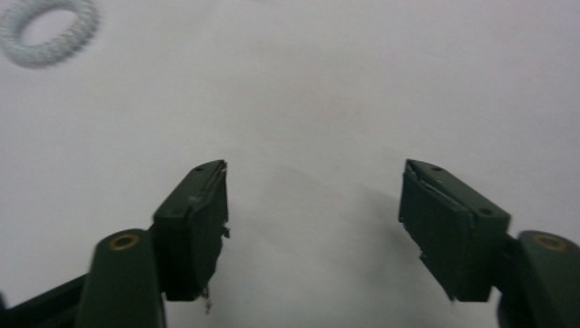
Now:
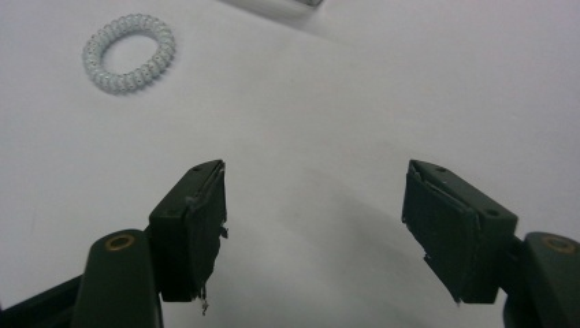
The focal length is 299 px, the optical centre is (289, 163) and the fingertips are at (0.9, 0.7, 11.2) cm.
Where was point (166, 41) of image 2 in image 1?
[85, 11]
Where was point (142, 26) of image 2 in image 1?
[63, 0]
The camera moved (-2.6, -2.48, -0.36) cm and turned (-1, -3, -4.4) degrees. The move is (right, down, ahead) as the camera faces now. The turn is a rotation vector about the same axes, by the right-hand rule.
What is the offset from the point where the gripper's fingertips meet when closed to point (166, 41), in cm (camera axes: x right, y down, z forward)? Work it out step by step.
Same point in image 1: (85, 11)
Lens distortion: small
Without the rotation = (85, 11) rotated by (1, 3, 4.4) degrees = (117, -5)
Disparity in x = 117 − 166 = -49 px
Pixels from centre = 117 − 289 = -172 px
Depth = (focal length × move right − pixels from centre × move ahead) ÷ disparity = (299 × (-2.6) − (-172) × (-0.36)) ÷ (-49) = (-777.4 − 61.92) ÷ (-49) = -839.32 ÷ (-49) = 17.1 cm
Right of the camera = (x − centre x) × depth ÷ focal length = (166 − 289) × 17.1 ÷ 299 = -7.0 cm
Down from the camera = (y − centre y) × depth ÷ focal length = (41 − 163) × 17.1 ÷ 299 = -7.0 cm
Offset = (right, down, depth) − fingertips = (-7.0, -7.0, 17.1) − (0.9, 0.7, 11.2) = (-7.9, -7.7, 5.9) cm
Between the fingers? no
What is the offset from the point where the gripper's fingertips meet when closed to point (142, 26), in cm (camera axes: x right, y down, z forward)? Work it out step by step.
Same point in image 1: (63, 0)
Lens distortion: small
Without the rotation = (63, 0) rotated by (1, 3, 4.4) degrees = (97, -17)
Disparity in x = 97 − 142 = -45 px
Pixels from centre = 97 − 289 = -192 px
Depth = (focal length × move right − pixels from centre × move ahead) ÷ disparity = (299 × (-2.6) − (-192) × (-0.36)) ÷ (-45) = (-777.4 − 69.12) ÷ (-45) = -846.52 ÷ (-45) = 18.8 cm
Right of the camera = (x − centre x) × depth ÷ focal length = (142 − 289) × 18.8 ÷ 299 = -9.2 cm
Down from the camera = (y − centre y) × depth ÷ focal length = (26 − 163) × 18.8 ÷ 299 = -8.6 cm
Offset = (right, down, depth) − fingertips = (-9.2, -8.6, 18.8) − (0.9, 0.7, 11.2) = (-10.1, -9.3, 7.6) cm
Between the fingers? no
